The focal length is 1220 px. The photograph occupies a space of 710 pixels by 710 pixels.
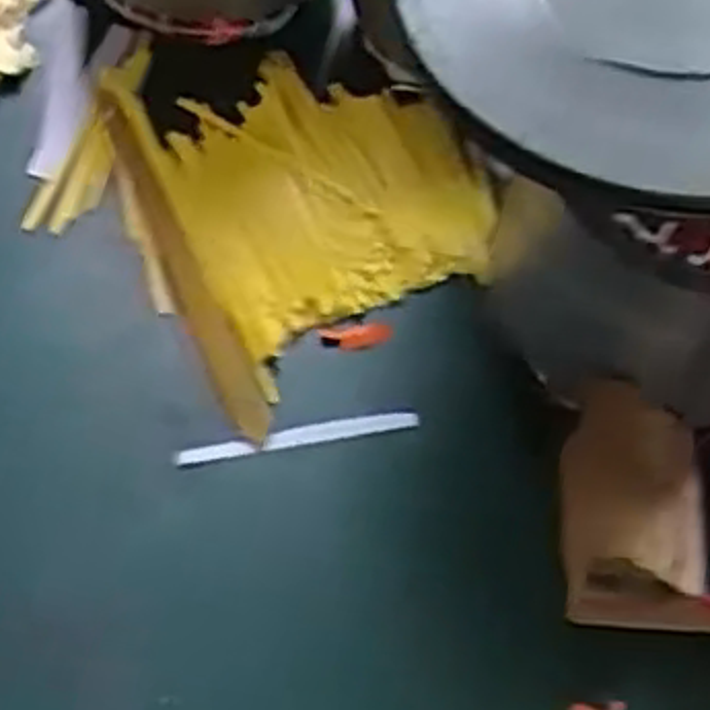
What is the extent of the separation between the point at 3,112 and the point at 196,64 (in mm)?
102

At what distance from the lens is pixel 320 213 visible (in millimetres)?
602

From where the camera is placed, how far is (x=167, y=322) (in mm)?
576

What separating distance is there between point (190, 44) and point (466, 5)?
0.746 feet

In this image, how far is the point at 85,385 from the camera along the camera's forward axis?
0.558 m

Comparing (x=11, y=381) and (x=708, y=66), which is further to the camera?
(x=11, y=381)

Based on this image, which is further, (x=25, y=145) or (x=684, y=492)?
(x=25, y=145)

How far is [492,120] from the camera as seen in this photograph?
1.373ft

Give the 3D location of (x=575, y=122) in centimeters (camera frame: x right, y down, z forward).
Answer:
(7.8, -8.2, 42.6)

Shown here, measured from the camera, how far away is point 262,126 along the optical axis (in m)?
0.626

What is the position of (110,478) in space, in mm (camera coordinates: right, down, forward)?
(-106, 54, 536)

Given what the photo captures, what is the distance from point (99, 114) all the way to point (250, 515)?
228 millimetres

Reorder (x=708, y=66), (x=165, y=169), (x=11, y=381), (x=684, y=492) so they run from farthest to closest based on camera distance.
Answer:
(x=165, y=169), (x=11, y=381), (x=684, y=492), (x=708, y=66)

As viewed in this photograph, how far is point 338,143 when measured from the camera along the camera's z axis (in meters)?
0.628

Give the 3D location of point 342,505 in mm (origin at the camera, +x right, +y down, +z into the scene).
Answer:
(-5, 66, 541)

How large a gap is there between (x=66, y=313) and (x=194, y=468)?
0.328 feet

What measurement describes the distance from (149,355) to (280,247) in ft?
0.264

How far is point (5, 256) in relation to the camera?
0.585 meters

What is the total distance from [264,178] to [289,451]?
0.144 meters

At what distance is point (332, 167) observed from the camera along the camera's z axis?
0.616 m

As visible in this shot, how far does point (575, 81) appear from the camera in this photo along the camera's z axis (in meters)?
0.444

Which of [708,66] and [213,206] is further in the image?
[213,206]

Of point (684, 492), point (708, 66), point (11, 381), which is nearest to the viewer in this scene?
point (708, 66)
